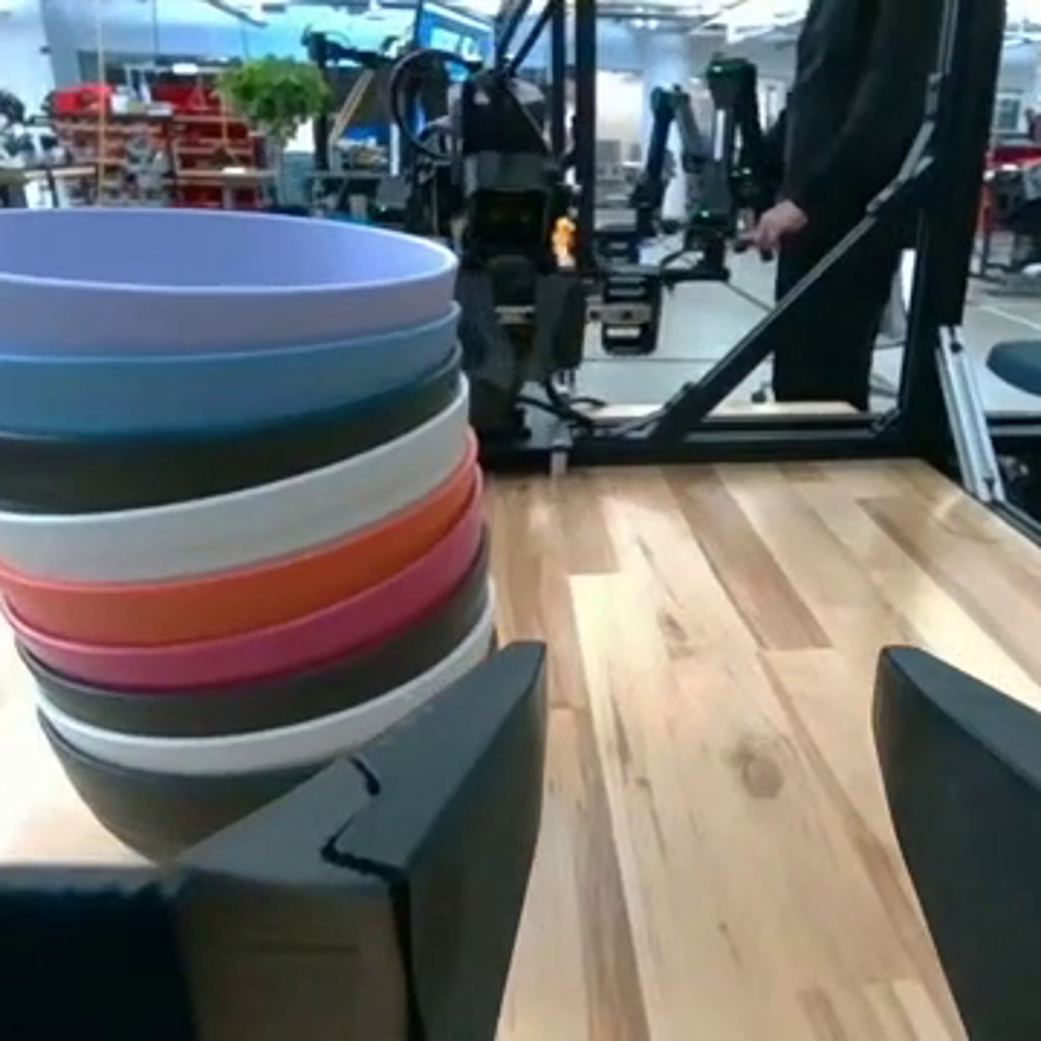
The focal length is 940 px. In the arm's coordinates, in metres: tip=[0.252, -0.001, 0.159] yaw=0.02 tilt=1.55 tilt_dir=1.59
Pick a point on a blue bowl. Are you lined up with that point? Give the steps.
Blue bowl: pixel (73, 394)
Going straight down, the gripper lands: below the image
Gap right in the image ~ -0.139 m
Gap up in the image ~ 0.112 m
Image right, in the arm's axes = (cos(yaw), sin(yaw)) = (cos(0.02), sin(0.02)) = (1.000, 0.020)
Image up, in the arm's axes = (-sin(yaw), cos(yaw)) = (-0.020, 1.000)
Move = gap right * image right + gap up * image up = -0.139 * (1.000, 0.020) + 0.112 * (-0.020, 1.000) = (-0.141, 0.109) m
Target = tip + move = (0.252, -0.001) + (-0.141, 0.109) = (0.111, 0.108) m
Length of the move = sqrt((-0.141)**2 + 0.109**2) = 0.178 m
Lined up (within 0.02 m)? 0.178 >= 0.02, so no
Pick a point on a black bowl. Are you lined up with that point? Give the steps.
Black bowl: pixel (30, 472)
Going straight down, the gripper lands: below the image
Gap right in the image ~ -0.154 m
Gap up in the image ~ 0.113 m
Image right, in the arm's axes = (cos(yaw), sin(yaw)) = (cos(0.02), sin(0.02)) = (1.000, 0.020)
Image up, in the arm's axes = (-sin(yaw), cos(yaw)) = (-0.020, 1.000)
Move = gap right * image right + gap up * image up = -0.154 * (1.000, 0.020) + 0.113 * (-0.020, 1.000) = (-0.156, 0.110) m
Target = tip + move = (0.252, -0.001) + (-0.156, 0.110) = (0.096, 0.109) m
Length of the move = sqrt((-0.156)**2 + 0.110**2) = 0.191 m
Lined up (within 0.02 m)? 0.191 >= 0.02, so no
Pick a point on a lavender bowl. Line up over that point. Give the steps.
Lavender bowl: pixel (36, 305)
Going straight down, the gripper lands: below the image
Gap right in the image ~ -0.143 m
Gap up in the image ~ 0.111 m
Image right, in the arm's axes = (cos(yaw), sin(yaw)) = (cos(0.02), sin(0.02)) = (1.000, 0.020)
Image up, in the arm's axes = (-sin(yaw), cos(yaw)) = (-0.020, 1.000)
Move = gap right * image right + gap up * image up = -0.143 * (1.000, 0.020) + 0.111 * (-0.020, 1.000) = (-0.145, 0.108) m
Target = tip + move = (0.252, -0.001) + (-0.145, 0.108) = (0.107, 0.107) m
Length of the move = sqrt((-0.145)**2 + 0.108**2) = 0.181 m
Lined up before the move (within 0.02 m)? 0.181 >= 0.02, so no
